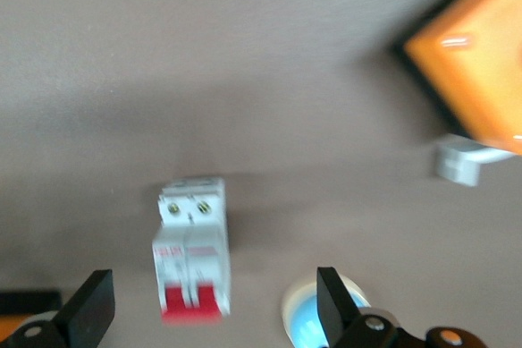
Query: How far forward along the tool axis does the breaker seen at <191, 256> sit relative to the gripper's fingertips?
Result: Roughly 0.02 meters ahead of the tips.
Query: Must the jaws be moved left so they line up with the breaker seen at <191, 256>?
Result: yes
